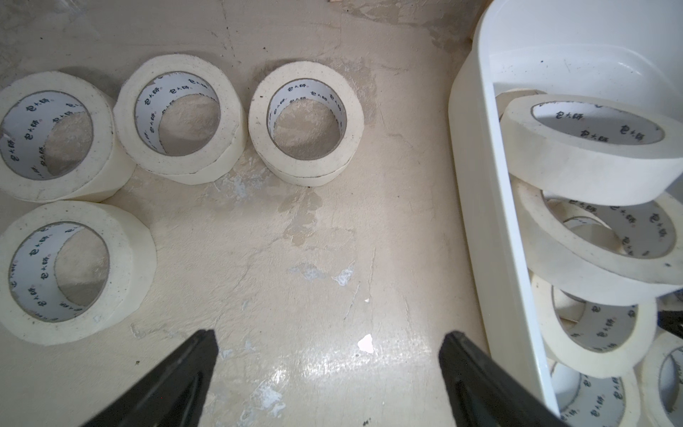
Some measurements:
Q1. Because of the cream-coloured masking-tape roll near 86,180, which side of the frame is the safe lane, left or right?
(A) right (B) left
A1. A

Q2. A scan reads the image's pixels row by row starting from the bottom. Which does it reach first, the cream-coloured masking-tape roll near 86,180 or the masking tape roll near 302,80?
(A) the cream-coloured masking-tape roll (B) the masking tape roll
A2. A

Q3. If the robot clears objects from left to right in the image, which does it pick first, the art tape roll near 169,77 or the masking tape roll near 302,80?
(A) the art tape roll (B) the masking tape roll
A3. A

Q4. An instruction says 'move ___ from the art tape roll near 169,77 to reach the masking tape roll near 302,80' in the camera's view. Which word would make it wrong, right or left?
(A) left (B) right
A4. A

